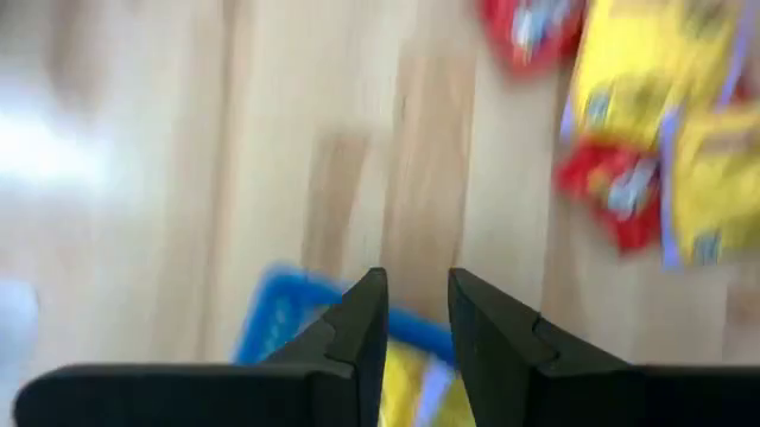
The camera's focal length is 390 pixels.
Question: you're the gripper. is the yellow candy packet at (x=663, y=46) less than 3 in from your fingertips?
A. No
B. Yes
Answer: A.

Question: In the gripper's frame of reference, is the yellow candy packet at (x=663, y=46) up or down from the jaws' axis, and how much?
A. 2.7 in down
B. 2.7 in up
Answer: B.

